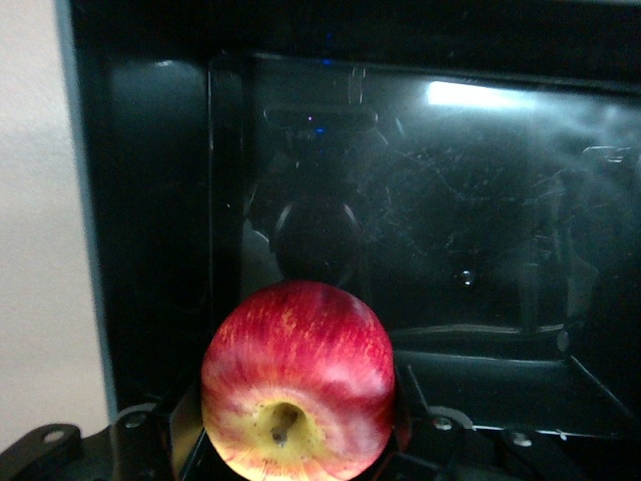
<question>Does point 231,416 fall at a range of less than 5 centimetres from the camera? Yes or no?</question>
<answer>No.</answer>
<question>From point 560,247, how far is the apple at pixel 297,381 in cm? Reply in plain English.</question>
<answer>It comes to 18.2 centimetres.</answer>
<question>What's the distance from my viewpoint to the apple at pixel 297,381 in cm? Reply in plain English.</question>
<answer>Around 11.6 centimetres.</answer>
